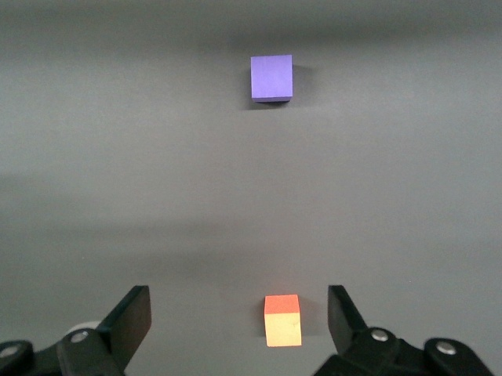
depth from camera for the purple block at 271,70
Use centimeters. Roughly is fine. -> 45 cm, roughly.
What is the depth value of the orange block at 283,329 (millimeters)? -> Its depth is about 508 mm.
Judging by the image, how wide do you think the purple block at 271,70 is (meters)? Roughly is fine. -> It measures about 0.06 m.
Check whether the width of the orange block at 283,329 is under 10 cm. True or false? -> True.
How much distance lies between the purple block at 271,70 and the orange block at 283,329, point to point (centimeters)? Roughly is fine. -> Approximately 42 cm.
